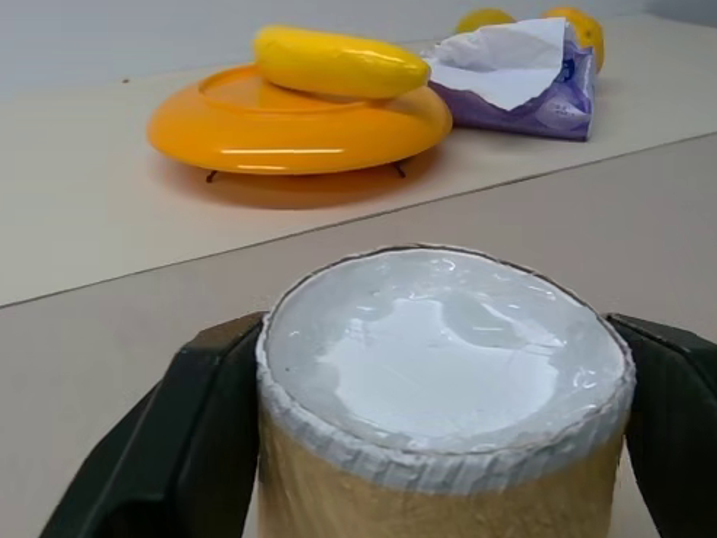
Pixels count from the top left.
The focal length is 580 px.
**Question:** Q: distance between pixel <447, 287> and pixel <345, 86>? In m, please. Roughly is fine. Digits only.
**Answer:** 0.25

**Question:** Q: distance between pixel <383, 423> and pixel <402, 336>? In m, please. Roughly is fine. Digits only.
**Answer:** 0.02

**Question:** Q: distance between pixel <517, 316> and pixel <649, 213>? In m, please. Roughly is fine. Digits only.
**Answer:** 0.24

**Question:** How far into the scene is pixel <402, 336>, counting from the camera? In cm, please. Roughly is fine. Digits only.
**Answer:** 9

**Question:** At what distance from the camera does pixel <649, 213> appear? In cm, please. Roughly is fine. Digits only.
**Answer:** 29

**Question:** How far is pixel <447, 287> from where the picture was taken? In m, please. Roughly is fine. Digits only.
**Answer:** 0.10

